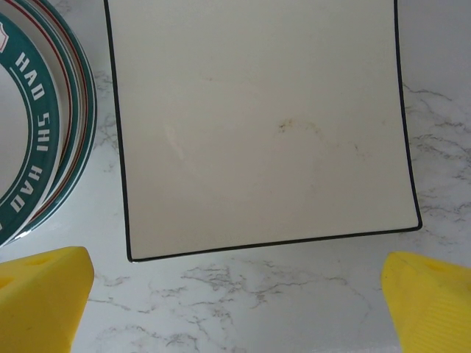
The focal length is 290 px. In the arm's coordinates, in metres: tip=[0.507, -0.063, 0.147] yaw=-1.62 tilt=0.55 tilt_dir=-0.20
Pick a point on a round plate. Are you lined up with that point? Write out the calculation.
Round plate: at (28, 98)
Where the gripper would land: (223, 217)
Gap right in the image: about -0.129 m
Gap up in the image: about 0.081 m
Image right, in the arm's axes = (cos(yaw), sin(yaw)) = (cos(-1.62), sin(-1.62)) = (-0.049, -0.999)
Image up, in the arm's axes = (-sin(yaw), cos(yaw)) = (0.999, -0.049)
Move = gap right * image right + gap up * image up = -0.129 * (-0.049, -0.999) + 0.081 * (0.999, -0.049) = (0.087, 0.125) m
New position = tip + move = (0.507, -0.063) + (0.087, 0.125) = (0.594, 0.062) m
Distance to move = sqrt(0.087^2 + 0.125^2) = 0.152 m
Lined up (within 0.02 m)? 0.152 >= 0.02, so no
